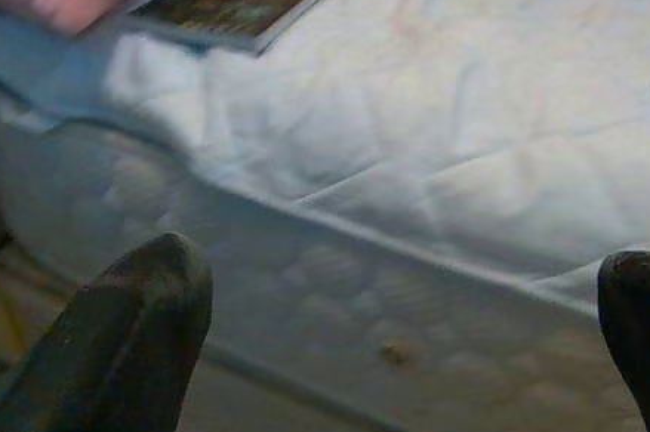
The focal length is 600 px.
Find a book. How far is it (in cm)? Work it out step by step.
Location: (237, 3)
Edge pixels: (131, 5), (313, 5)
Size in the image = 313 − 131 = 182 px
Physical size ≈ 17.3 cm
Distance from the camera = focal length × physical size ÷ size in the image = 600 × 17.3 ÷ 182 = 57.0 cm
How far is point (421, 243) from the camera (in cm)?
43.8
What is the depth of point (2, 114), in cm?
60.5
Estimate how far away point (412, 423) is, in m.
0.544
